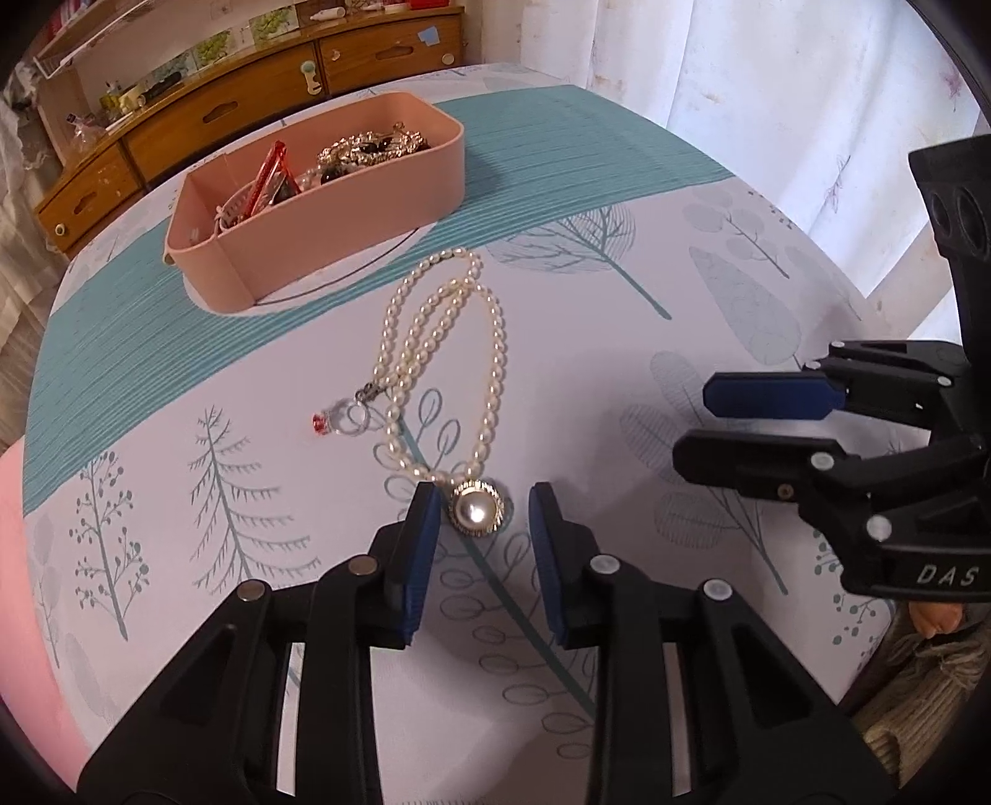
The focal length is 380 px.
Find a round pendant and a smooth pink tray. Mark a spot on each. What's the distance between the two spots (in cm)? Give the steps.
Round pendant: at (476, 509), depth ≈ 12.7 cm
Smooth pink tray: at (235, 267), depth ≈ 15.1 cm
Offset across the image ≈ 15.8 cm
Depth offset = 15.1 - 12.7 = 2.4 cm
Distance = √(offset across the image² + depth offset²) = √(15.8² + 2.4²) = 16.0 cm
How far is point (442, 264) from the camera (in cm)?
18.3
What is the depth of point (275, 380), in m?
0.152
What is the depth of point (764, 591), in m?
0.107
